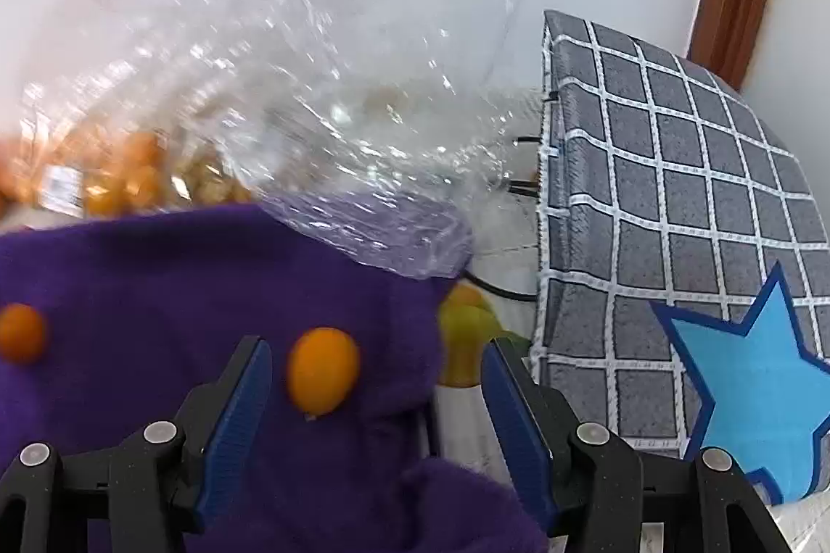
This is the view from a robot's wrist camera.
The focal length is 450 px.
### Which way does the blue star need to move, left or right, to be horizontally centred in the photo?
Left.

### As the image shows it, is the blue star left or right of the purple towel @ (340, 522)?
Right.

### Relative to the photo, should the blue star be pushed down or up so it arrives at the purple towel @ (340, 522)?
Down.

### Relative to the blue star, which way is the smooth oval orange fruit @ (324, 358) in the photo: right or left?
Left.

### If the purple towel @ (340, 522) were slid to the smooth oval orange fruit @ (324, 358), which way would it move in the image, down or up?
Up.

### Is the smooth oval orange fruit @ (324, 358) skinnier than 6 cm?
Yep.

